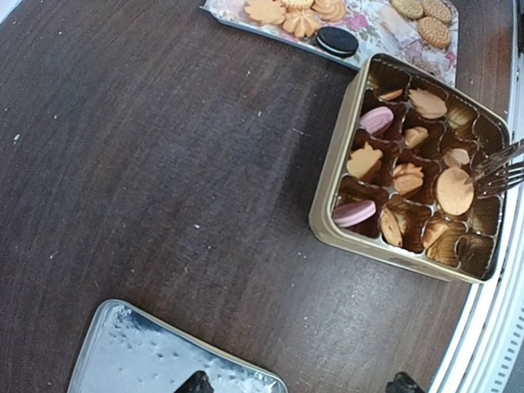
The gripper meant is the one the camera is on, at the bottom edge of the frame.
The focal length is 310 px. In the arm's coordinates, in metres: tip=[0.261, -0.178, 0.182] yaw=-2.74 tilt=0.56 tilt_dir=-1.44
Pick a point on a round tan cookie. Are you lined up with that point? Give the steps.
Round tan cookie: pixel (432, 31)
Where the gripper would land: (267, 312)
Error right in the picture ~ 0.199 m
Error up in the picture ~ 0.334 m
Picture right, in the arm's axes = (cos(yaw), sin(yaw)) = (cos(-2.74), sin(-2.74)) = (-0.920, -0.391)
Picture up, in the arm's axes = (-sin(yaw), cos(yaw)) = (0.391, -0.920)
Move = error right * picture right + error up * picture up = 0.199 * (-0.920, -0.391) + 0.334 * (0.391, -0.920) = (-0.052, -0.385) m
New position = tip + move = (0.261, -0.178) + (-0.052, -0.385) = (0.209, -0.563) m
Distance to move = sqrt((-0.052)**2 + (-0.385)**2) = 0.388 m
Lined up (within 0.02 m)? 0.388 >= 0.02, so no
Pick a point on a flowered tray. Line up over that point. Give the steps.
Flowered tray: pixel (382, 31)
Where the gripper would land: (267, 312)
Error right in the picture ~ 0.128 m
Error up in the picture ~ 0.317 m
Picture right, in the arm's axes = (cos(yaw), sin(yaw)) = (cos(-2.74), sin(-2.74)) = (-0.920, -0.391)
Picture up, in the arm's axes = (-sin(yaw), cos(yaw)) = (0.391, -0.920)
Move = error right * picture right + error up * picture up = 0.128 * (-0.920, -0.391) + 0.317 * (0.391, -0.920) = (0.006, -0.342) m
New position = tip + move = (0.261, -0.178) + (0.006, -0.342) = (0.267, -0.520) m
Distance to move = sqrt(0.006**2 + (-0.342)**2) = 0.342 m
Lined up before moving (within 0.02 m)? 0.342 >= 0.02, so no
